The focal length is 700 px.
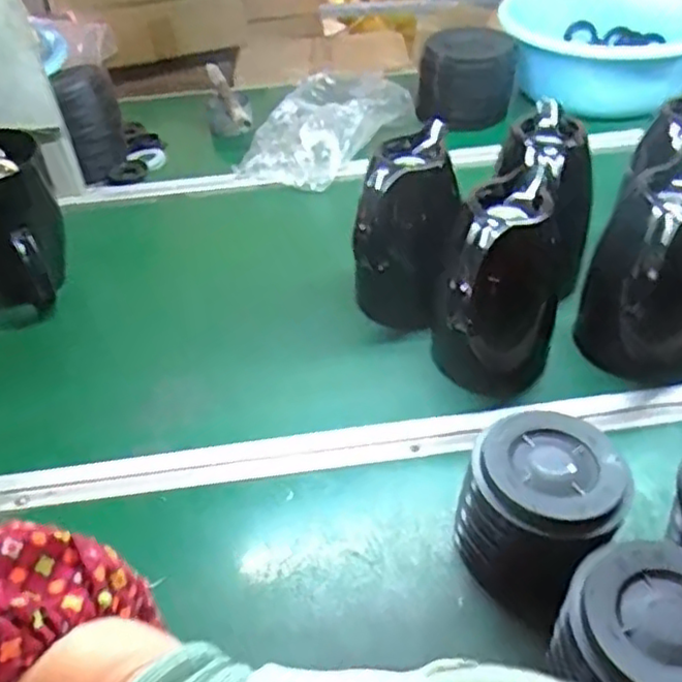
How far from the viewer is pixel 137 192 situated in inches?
42.77

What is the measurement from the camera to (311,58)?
5.886ft

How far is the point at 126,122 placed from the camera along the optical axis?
117.7 cm

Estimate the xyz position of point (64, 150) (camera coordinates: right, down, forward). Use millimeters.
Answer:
(-409, -282, 1042)

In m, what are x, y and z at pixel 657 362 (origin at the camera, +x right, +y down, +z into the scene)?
(0.348, 0.023, 0.774)

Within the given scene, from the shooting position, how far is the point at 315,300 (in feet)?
3.363

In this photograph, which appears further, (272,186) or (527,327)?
(272,186)

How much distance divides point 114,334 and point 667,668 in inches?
29.33

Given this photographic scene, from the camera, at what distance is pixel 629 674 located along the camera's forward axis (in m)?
0.438

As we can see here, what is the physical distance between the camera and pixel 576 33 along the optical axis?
1.371m

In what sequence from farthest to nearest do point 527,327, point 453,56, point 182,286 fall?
point 453,56 → point 182,286 → point 527,327

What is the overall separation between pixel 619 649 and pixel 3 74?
1014 mm

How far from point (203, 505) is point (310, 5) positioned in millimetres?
1716

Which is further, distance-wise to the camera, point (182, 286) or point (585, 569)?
point (182, 286)

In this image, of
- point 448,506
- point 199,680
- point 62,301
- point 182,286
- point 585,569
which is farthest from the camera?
point 182,286

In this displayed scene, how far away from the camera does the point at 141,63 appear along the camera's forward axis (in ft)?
5.838

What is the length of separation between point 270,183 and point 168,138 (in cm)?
22.1

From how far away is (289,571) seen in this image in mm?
604

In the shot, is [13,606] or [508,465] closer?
[13,606]

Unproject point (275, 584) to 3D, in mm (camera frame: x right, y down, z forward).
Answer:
(-56, 207, 598)

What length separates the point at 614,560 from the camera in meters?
0.488

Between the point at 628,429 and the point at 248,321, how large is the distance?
1.854 ft

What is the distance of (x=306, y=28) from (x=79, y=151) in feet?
3.731
